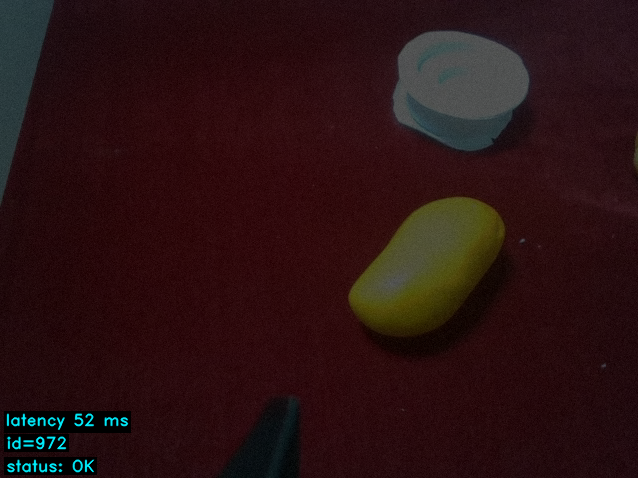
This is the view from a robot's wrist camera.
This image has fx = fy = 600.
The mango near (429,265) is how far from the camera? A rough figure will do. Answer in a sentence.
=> The mango near (429,265) sits about 32cm away.
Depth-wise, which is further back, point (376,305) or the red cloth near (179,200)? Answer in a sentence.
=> The red cloth near (179,200) is the farther one.
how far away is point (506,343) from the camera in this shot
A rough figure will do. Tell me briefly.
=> Looks like 34cm.
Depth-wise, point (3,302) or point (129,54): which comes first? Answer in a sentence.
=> Point (3,302) sits closer.
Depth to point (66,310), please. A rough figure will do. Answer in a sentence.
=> It's about 33cm away.
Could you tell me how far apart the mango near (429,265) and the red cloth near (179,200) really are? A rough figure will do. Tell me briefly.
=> Estimated: 16cm.
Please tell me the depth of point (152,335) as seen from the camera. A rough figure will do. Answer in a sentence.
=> The depth is 33cm.
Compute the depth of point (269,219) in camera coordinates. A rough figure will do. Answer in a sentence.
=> I'd say 37cm.
